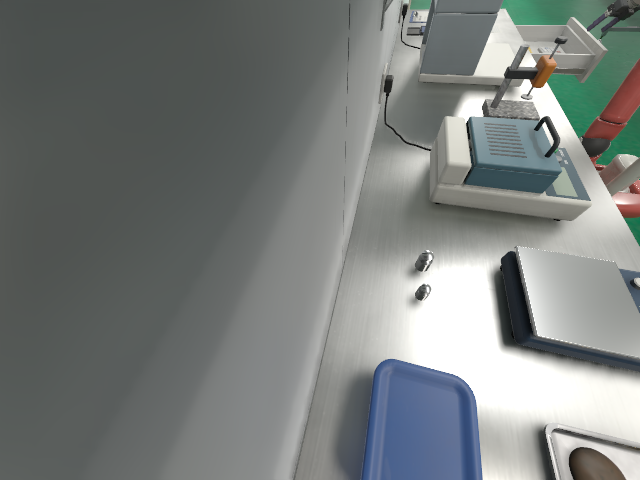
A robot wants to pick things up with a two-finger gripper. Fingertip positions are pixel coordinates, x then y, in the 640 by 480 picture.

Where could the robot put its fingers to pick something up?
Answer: [[411, 295], [432, 294]]

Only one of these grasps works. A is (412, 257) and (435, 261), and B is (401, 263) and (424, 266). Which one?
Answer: A

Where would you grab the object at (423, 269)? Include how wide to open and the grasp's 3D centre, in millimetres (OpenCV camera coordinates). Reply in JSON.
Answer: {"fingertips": [[413, 257], [434, 268]], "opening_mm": 47, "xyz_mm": [220, 49, 516]}

